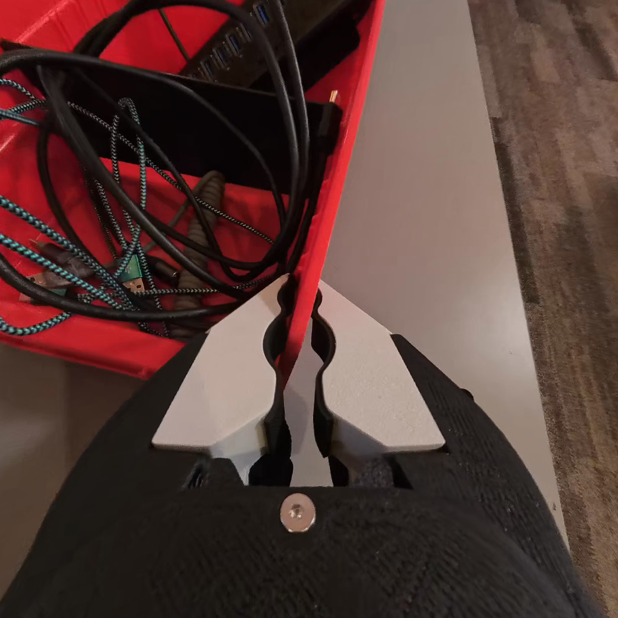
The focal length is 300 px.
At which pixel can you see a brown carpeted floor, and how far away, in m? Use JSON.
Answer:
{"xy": [583, 99], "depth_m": 1.613}

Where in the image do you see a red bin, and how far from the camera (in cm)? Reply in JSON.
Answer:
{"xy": [19, 22], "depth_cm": 17.4}

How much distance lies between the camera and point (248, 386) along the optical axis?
0.256 feet

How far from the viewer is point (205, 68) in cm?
22.0

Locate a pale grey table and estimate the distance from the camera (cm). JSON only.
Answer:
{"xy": [427, 178], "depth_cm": 27.2}

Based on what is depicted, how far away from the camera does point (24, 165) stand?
18.7 cm

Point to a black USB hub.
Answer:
[291, 10]

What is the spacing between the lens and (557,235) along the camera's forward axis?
122.3cm

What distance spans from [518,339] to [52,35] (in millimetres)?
376

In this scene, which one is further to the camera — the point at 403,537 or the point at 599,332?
the point at 599,332

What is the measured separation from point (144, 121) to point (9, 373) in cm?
17.6

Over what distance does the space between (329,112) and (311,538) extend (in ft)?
0.587

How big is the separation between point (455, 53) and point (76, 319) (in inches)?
18.58

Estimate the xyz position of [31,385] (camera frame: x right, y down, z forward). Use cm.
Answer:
(-16.3, 4.5, 17.2)

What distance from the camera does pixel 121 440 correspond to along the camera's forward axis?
6.5 centimetres

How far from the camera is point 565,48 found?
1.808 meters

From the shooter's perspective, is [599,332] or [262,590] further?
[599,332]

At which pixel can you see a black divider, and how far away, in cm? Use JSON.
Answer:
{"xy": [182, 131], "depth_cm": 19.5}

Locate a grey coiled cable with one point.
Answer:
[194,232]

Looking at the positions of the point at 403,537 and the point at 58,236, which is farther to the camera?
the point at 58,236

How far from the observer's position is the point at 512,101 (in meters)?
1.546

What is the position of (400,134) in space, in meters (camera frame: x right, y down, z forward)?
(0.088, -0.169, 0.291)

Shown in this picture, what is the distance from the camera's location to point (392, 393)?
0.253 feet
